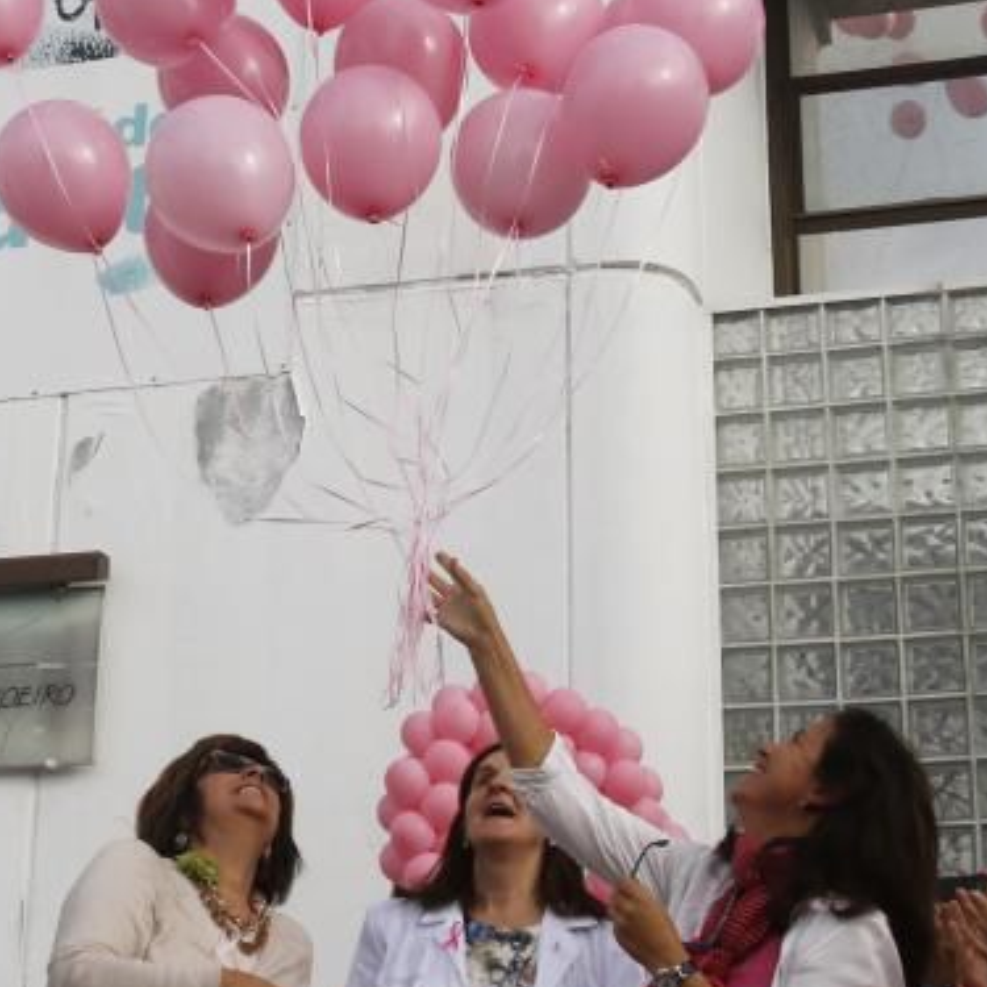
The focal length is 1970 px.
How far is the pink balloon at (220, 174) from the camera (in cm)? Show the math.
Edge pixels: (222, 95), (222, 253)
Actual span ≈ 29.3 cm
Apparent span = 253 - 95 = 158 px
Distance = focal length · actual span / apparent span = 1970 · 29.3 / 158 = 365.3 cm
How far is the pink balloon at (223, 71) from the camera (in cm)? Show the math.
Edge pixels: (157, 70), (290, 69)
Actual span ≈ 27.4 cm
Apparent span = √((290 - 157)² + (70 - 69)²) = 133 px
Distance = focal length · actual span / apparent span = 1970 · 27.4 / 133 = 405.8 cm
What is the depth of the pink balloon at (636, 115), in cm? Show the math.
Edge pixels: (635, 23), (635, 188)
Actual span ≈ 31.0 cm
Apparent span = 188 - 23 = 165 px
Distance = focal length · actual span / apparent span = 1970 · 31.0 / 165 = 370.1 cm
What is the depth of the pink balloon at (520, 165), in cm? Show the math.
Edge pixels: (520, 89), (520, 240)
Actual span ≈ 30.5 cm
Apparent span = 240 - 89 = 151 px
Distance = focal length · actual span / apparent span = 1970 · 30.5 / 151 = 397.9 cm
